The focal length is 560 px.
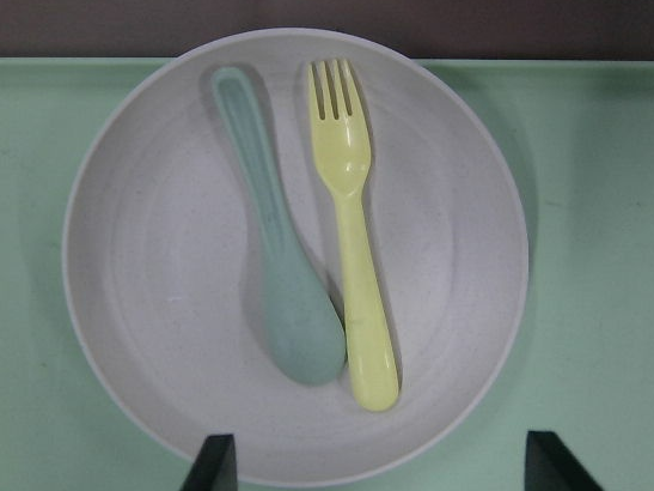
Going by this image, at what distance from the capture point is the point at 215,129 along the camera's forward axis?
248mm

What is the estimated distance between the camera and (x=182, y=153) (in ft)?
0.817

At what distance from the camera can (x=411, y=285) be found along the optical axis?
0.262 meters

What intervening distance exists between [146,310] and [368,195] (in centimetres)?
11.6

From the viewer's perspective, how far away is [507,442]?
0.275 metres

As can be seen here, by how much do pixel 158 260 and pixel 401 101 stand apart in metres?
0.131

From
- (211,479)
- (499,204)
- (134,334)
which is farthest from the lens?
(134,334)

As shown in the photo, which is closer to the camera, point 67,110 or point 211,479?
point 211,479

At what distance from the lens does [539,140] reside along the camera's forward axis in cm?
25.5

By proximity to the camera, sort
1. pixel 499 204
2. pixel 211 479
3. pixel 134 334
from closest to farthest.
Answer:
pixel 211 479, pixel 499 204, pixel 134 334

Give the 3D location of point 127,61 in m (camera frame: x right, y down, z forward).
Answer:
(-0.087, -0.080, 0.244)

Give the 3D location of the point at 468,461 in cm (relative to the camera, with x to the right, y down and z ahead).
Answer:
(7.1, 10.9, 27.7)

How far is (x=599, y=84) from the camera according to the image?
251 mm

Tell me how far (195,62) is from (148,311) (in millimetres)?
114

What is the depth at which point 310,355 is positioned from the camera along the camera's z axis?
0.864ft

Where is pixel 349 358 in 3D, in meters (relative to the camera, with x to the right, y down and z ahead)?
(0.011, 0.053, 0.261)

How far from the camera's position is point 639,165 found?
0.256 m

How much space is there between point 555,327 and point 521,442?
0.061 m

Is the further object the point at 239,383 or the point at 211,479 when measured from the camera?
the point at 239,383

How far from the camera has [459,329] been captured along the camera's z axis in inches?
10.34

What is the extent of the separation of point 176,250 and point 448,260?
0.127m

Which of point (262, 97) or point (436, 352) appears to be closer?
point (262, 97)

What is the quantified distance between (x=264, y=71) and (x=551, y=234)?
0.496 ft
